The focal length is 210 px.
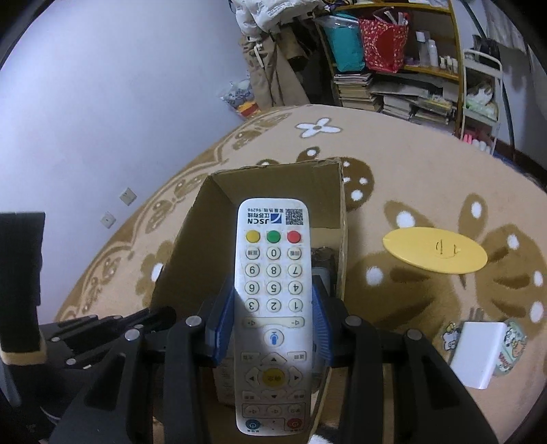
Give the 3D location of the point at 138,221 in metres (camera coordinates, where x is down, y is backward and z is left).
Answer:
(-0.016, -0.472, 0.346)

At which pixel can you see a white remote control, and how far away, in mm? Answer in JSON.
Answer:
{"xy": [274, 294], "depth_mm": 106}

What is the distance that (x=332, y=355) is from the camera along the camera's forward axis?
0.064 meters

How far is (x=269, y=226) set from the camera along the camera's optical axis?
0.121m

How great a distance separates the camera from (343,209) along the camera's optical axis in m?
0.141

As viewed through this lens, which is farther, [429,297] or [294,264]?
[429,297]

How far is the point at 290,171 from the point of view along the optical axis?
0.192m

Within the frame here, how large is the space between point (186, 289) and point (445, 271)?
27.5 centimetres

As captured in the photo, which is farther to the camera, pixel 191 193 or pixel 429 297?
pixel 191 193

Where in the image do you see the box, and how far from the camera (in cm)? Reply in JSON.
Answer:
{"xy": [274, 178], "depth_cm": 20.5}

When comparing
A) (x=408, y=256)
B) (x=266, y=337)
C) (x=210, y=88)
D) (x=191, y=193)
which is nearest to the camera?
(x=266, y=337)

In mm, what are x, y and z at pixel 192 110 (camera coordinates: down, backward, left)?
(-707, -1077, 481)

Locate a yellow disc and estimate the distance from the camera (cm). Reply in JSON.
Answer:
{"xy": [434, 254], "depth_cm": 18.3}

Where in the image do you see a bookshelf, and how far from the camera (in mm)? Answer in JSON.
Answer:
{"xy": [403, 68], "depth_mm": 590}

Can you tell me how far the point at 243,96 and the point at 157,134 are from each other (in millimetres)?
558

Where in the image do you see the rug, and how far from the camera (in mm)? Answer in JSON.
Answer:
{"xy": [410, 154], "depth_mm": 282}

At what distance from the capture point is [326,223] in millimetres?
249

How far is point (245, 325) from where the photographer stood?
0.100 m

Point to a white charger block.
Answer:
[477, 354]

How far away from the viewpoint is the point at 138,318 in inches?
5.23

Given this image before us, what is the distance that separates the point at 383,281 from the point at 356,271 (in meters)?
0.033

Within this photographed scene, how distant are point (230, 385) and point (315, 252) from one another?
0.572 ft

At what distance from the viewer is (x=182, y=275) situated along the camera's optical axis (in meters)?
0.186
